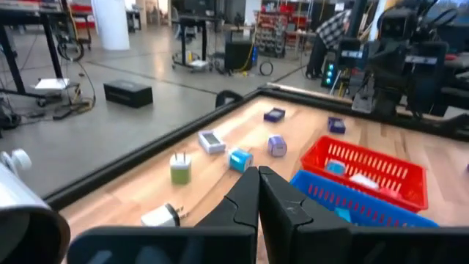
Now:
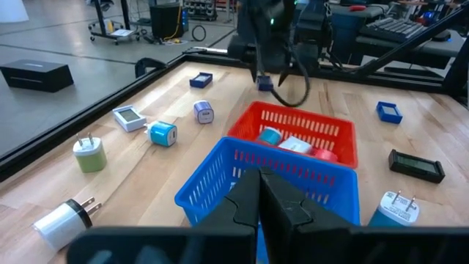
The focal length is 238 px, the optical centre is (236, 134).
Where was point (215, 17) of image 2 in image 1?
[283, 55]
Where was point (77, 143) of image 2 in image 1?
[173, 157]
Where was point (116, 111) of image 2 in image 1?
[201, 134]
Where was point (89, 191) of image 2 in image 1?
[177, 200]
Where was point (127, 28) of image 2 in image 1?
[203, 59]
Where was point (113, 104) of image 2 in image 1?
[198, 127]
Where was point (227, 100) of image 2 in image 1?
[298, 137]
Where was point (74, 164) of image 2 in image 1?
[165, 175]
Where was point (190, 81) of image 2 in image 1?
[265, 115]
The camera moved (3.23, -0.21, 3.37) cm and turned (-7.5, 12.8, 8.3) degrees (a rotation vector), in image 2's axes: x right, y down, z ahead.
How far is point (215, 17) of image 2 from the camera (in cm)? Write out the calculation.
In image 1: (283, 55)
Lens distortion: small
Corrected for the turn = (283, 55) rotated by (7.5, -12.8, -8.3) degrees = (216, 18)
Shift in x = 216 - 215 = 1 px, too small to triangulate
Estimated depth ≈ 528.4 cm
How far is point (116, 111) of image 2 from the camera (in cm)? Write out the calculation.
In image 1: (201, 134)
Lens distortion: small
Corrected for the turn = (201, 134) rotated by (7.5, -12.8, -8.3) degrees = (142, 111)
Shift in x = 142 - 116 = 26 px
Pixels from centre = 142 - 236 = -94 px
Depth = (focal length · move right - pixels from centre · move ahead) / shift = (238 · 3.23 - (-94) · 3.37) / 26 = (768.74 - (-316.78)) / 26 = 1085.52 / 26 = 41.8 cm
